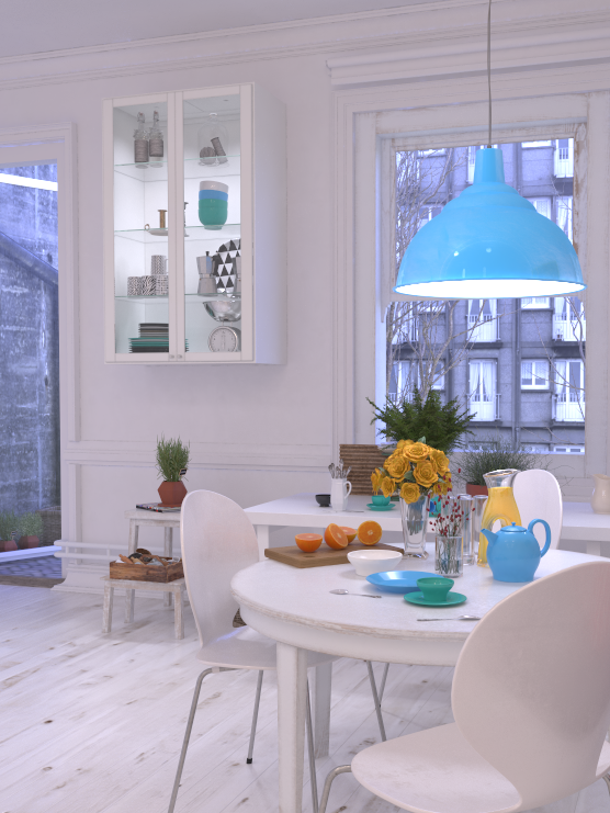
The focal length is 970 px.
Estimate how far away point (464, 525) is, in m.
2.708
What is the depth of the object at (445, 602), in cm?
225.5
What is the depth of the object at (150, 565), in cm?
445.5
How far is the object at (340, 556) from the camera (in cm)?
284.2
